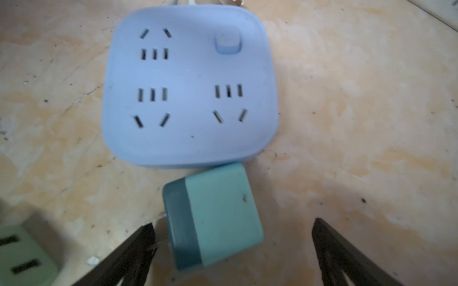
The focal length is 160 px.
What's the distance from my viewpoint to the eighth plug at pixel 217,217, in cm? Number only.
8.0
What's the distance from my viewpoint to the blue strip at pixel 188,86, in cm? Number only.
9.2
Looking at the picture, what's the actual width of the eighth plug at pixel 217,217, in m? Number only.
0.044
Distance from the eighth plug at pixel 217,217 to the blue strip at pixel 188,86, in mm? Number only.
69
